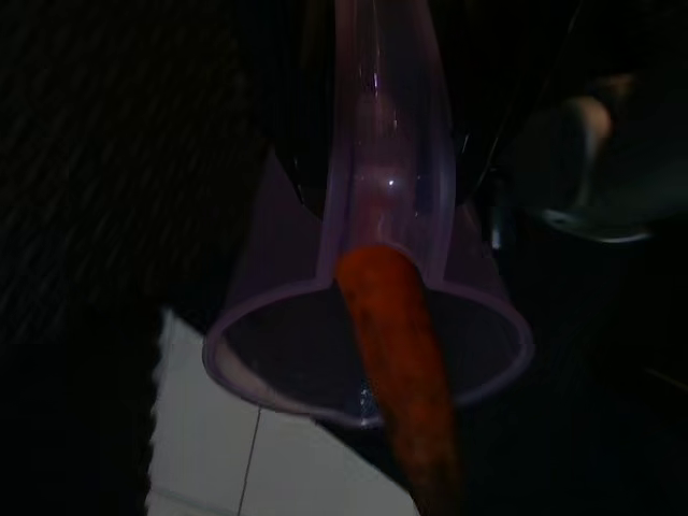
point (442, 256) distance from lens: 0.07 m
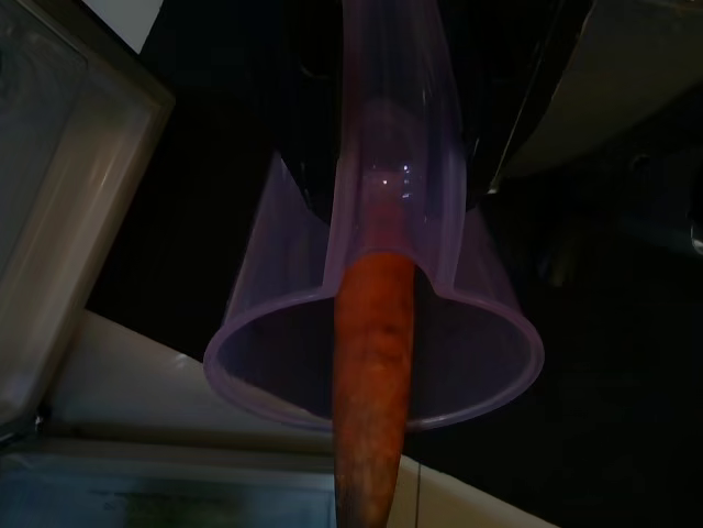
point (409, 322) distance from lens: 0.09 m
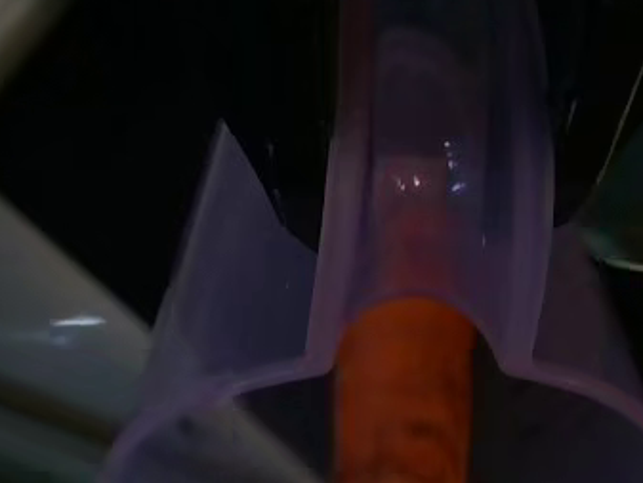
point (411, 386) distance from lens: 0.09 m
